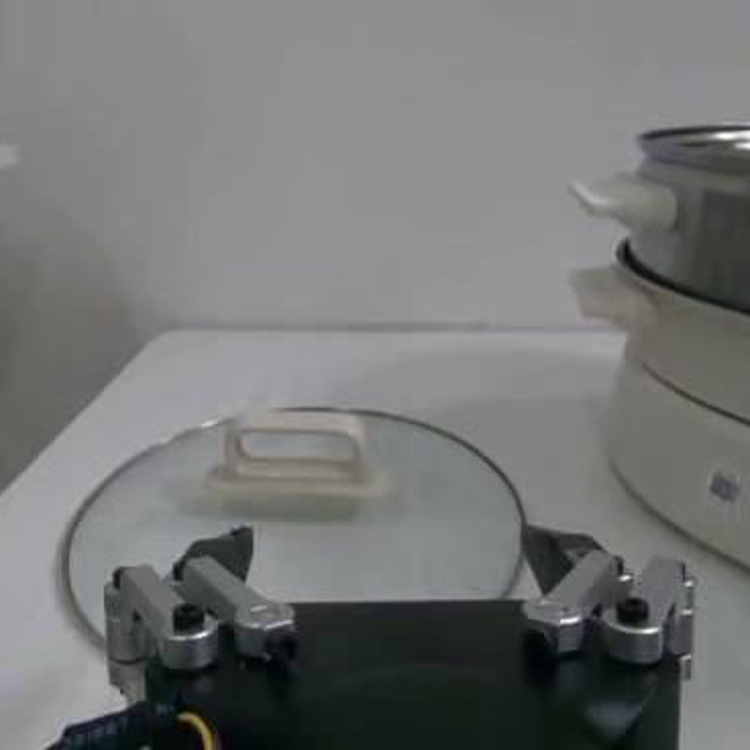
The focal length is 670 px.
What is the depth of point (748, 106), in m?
0.625
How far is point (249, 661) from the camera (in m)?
0.153
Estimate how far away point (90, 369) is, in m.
0.796
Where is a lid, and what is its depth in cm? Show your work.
Position in the image: (378, 506)
Edges: (70, 532), (515, 492)
Size in pixels = √((515 - 70)² + (532 - 492)²) = 447 px
Physical size ≈ 28.5 cm
Distance = focal length · physical size / size in pixels = 670 · 28.5 / 447 = 42.7 cm
